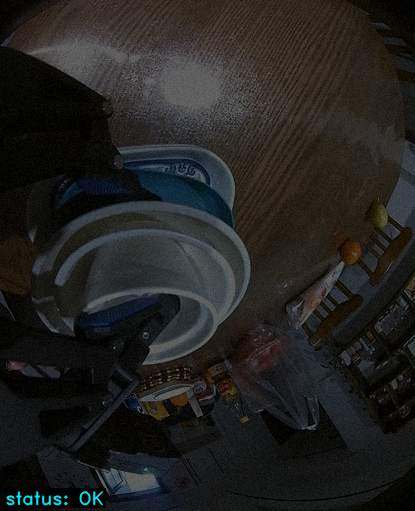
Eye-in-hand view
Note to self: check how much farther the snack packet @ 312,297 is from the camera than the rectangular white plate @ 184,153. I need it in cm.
32
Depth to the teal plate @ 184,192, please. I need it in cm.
12
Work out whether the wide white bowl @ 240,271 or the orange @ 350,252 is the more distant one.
orange
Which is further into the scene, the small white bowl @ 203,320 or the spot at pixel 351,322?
spot at pixel 351,322
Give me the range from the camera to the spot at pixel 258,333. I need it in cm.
46
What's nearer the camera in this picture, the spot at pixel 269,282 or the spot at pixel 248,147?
spot at pixel 248,147
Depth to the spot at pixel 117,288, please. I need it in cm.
8
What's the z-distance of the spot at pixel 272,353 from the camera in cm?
45
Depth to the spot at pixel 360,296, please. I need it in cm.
83
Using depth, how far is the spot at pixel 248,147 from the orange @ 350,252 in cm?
39
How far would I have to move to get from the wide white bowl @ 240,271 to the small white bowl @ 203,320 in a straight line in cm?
4
